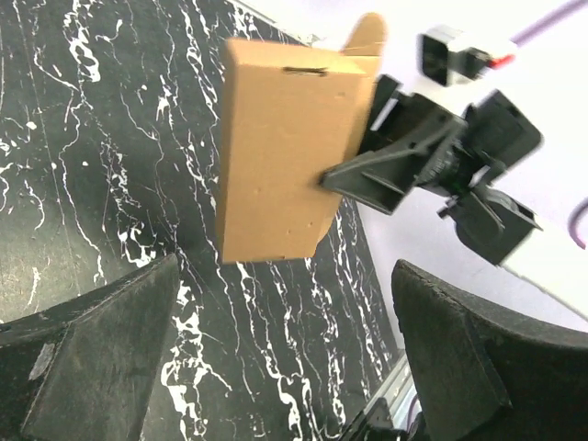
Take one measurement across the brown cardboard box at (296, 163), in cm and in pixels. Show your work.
Real size ~ 18.8 cm
Edges: (289, 258), (305, 47)
Size in the image = sqrt((305 - 289)**2 + (258 - 47)**2) = 212 px
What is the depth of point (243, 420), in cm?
39.2
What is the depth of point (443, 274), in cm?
75.3
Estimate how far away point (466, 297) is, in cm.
10.0
